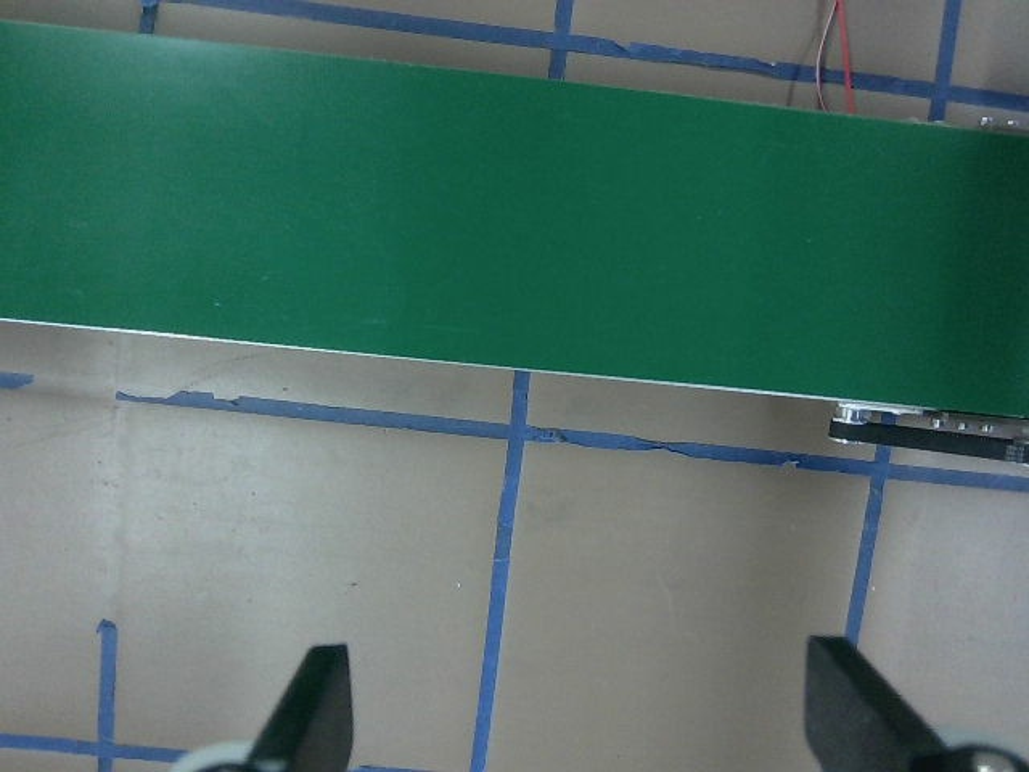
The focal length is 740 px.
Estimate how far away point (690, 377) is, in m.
0.395
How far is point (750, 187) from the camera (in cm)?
38.9
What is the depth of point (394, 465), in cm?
47.2
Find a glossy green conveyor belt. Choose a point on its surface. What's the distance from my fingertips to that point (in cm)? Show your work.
Where the fingertips would meet: pixel (574, 660), depth ≈ 16.0 cm
Glossy green conveyor belt: pixel (198, 188), depth ≈ 38.0 cm
Forward = object depth − fingertip depth = 38.0 − 16.0 = 22.0 cm
Right of the fingertips ≈ -17.7 cm
Down from the fingertips ≈ -15.9 cm
Straight-line distance = √(forward² + right² + down²) = √(22.0² + (-17.7)² + (-15.9)²) = 32.4 cm
